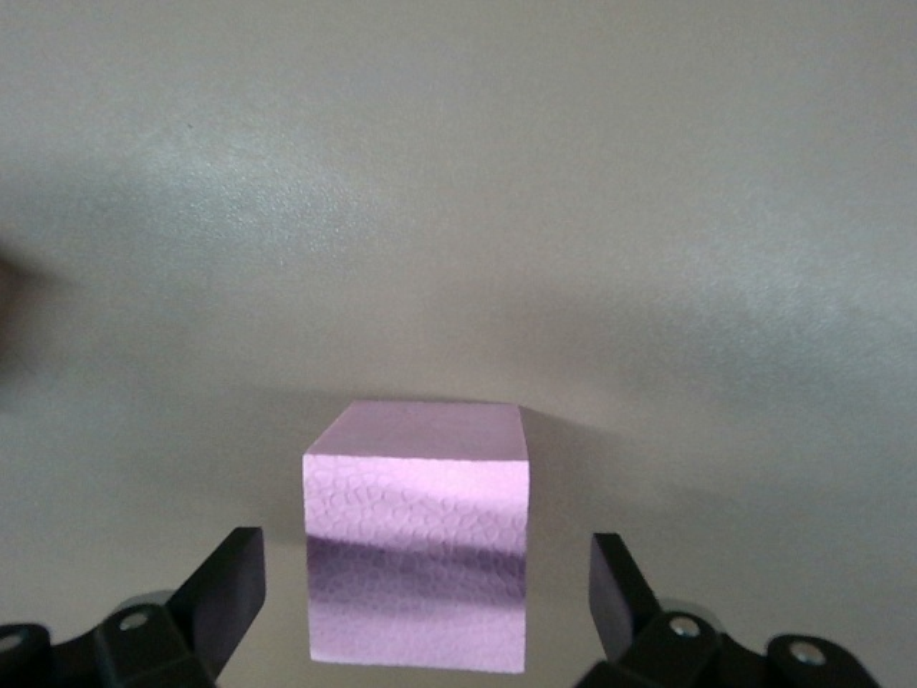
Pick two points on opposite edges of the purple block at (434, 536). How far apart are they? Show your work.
Actual size: about 5.7 cm
Endpoints: (306, 533), (524, 539)
Size in the image = sqrt((524 - 306)^2 + (539 - 533)^2) = 218 px
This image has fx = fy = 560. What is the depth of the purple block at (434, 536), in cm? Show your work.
Distance = focal length * actual size / size in the image = 560 * 5.7 / 218 = 14.6 cm
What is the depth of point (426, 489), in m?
0.142
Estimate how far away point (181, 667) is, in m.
0.084
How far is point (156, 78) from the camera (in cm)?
19.0
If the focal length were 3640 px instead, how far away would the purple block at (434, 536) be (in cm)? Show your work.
Distance = focal length * actual size / size in the image = 3640 * 5.7 / 218 = 95.2 cm
